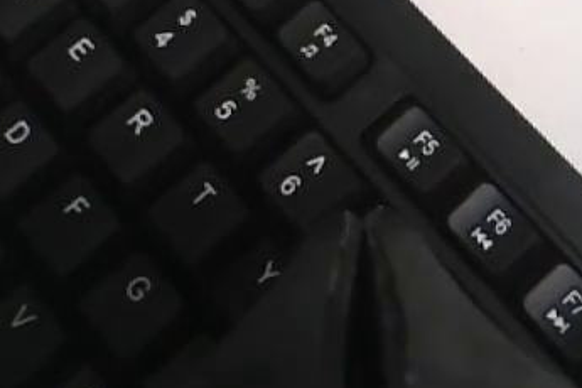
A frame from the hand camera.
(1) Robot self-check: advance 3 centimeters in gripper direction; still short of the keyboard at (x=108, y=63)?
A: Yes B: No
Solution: A: Yes
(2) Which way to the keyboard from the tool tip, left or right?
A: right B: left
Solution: B: left
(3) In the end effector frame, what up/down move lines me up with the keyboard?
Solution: Up 2.0 centimeters.
